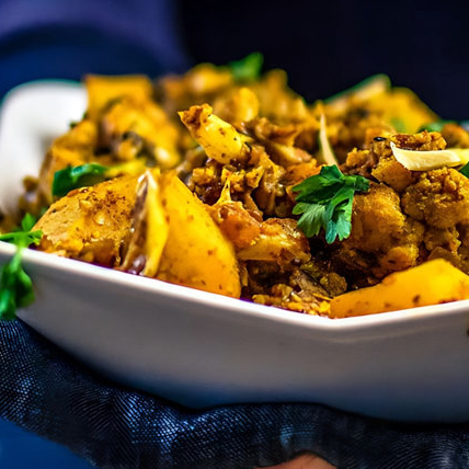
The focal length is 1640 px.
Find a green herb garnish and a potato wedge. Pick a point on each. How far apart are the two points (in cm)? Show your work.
Green herb garnish: at (12, 270), depth ≈ 49.5 cm
Potato wedge: at (410, 290), depth ≈ 48.2 cm
Difference in the image plane ≈ 11.8 cm
Depth difference = 49.5 − 48.2 = 1.3 cm
Straight-line distance = √(difference in the image plane² + depth difference²) = √(11.8² + 1.3²) = 11.9 cm
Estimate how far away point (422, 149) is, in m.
0.52
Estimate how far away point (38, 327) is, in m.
0.52
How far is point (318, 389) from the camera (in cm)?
48.1
